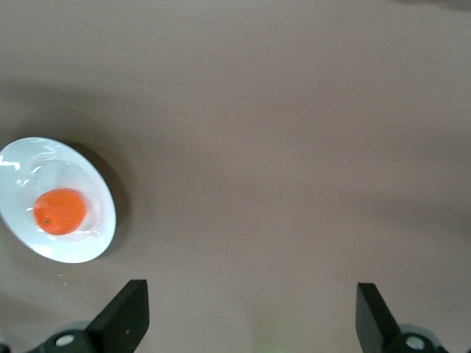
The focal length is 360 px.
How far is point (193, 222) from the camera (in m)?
0.572
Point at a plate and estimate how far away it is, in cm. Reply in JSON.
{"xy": [19, 178], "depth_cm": 58.3}
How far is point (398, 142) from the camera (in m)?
0.469
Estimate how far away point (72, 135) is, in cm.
56.4
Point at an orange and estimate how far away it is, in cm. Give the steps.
Position in the image: (60, 212)
Edge pixels: (60, 188), (60, 235)
Size in the image = 235 - 188 = 47 px
Physical size: about 7.4 cm
Distance from the camera = focal length * physical size / size in the image = 360 * 7.4 / 47 = 56.7 cm
